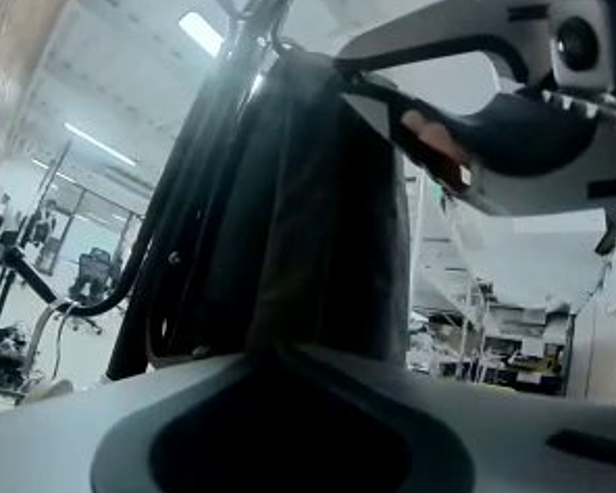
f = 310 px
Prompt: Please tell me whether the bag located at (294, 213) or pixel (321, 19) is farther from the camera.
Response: Pixel (321, 19) is more distant.

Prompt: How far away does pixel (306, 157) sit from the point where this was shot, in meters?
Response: Somewhere near 0.164m.

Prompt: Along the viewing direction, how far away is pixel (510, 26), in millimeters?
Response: About 109mm from the camera.

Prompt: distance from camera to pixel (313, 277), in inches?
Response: About 5.9in.

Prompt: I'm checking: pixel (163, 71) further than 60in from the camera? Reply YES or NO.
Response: YES

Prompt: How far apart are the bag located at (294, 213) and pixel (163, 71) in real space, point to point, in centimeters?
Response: It's about 319.5cm.

